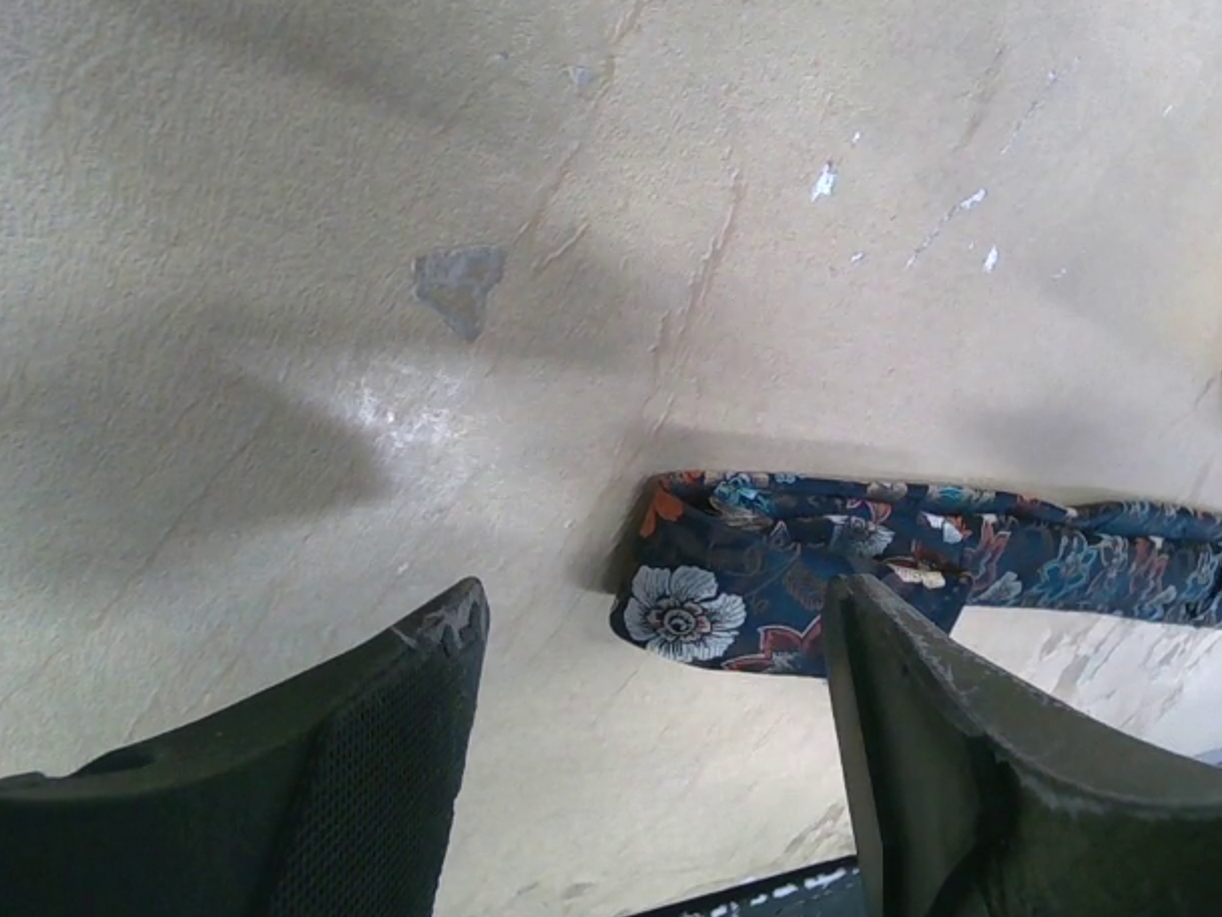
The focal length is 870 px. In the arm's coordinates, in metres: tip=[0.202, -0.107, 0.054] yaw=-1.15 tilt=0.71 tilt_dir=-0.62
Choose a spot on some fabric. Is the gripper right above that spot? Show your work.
Fabric: pixel (749, 540)
Where the gripper would land: (548, 481)
Offset right in the image ≈ 0.033 m
Offset up in the image ≈ -0.014 m
Image right, in the arm's axes = (cos(yaw), sin(yaw)) = (cos(-1.15), sin(-1.15)) = (0.408, -0.913)
Image up, in the arm's axes = (-sin(yaw), cos(yaw)) = (0.913, 0.408)
Move = offset right × image right + offset up × image up = 0.033 × (0.408, -0.913) + (-0.014) × (0.913, 0.408) = (0.001, -0.036) m
Target = tip + move = (0.202, -0.107) + (0.001, -0.036) = (0.203, -0.143) m
Length of the move = √(0.001² + (-0.036)²) = 0.036 m
Lined up (within 0.02 m)? 0.036 ≥ 0.02, so no
